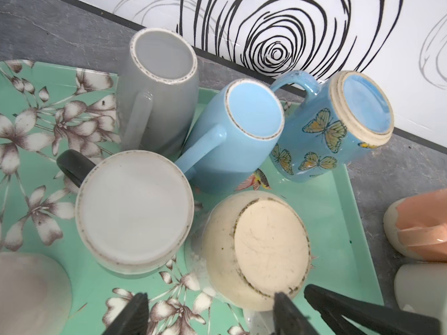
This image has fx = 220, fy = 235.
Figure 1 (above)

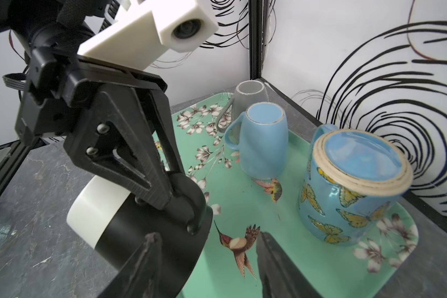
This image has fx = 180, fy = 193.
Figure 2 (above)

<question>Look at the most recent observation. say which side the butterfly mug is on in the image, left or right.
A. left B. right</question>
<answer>B</answer>
